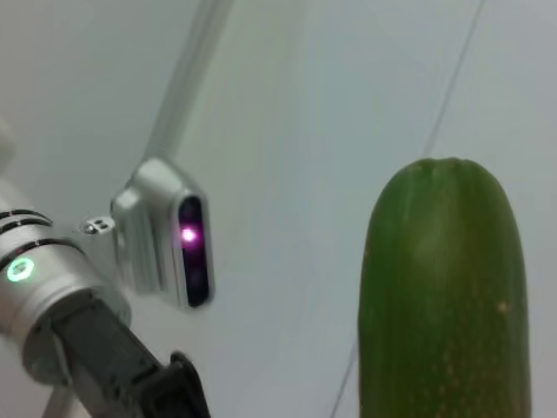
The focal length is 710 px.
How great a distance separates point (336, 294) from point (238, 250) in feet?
0.688

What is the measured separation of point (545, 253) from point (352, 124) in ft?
0.935

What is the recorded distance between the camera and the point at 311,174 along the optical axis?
0.774 m

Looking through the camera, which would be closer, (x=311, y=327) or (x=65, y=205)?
(x=311, y=327)

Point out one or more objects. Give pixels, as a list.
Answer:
- smooth dark green cucumber [446,323]

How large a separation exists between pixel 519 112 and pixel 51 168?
84.3 centimetres

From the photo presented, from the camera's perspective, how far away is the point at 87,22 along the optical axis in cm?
113.4

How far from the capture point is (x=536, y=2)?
22.75 inches

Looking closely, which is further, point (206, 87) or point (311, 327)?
point (206, 87)

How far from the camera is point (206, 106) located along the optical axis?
1070 mm

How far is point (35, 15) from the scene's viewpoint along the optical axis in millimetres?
1105

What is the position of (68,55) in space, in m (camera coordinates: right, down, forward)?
(-0.337, -0.246, 1.140)

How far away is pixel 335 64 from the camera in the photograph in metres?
0.803

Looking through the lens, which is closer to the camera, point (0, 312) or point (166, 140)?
point (0, 312)

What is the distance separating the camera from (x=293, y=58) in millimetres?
885

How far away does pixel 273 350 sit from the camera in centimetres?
73.4

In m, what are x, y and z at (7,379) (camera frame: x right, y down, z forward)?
(-0.410, 0.258, 1.087)

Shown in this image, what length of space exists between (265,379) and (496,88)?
14.25 inches
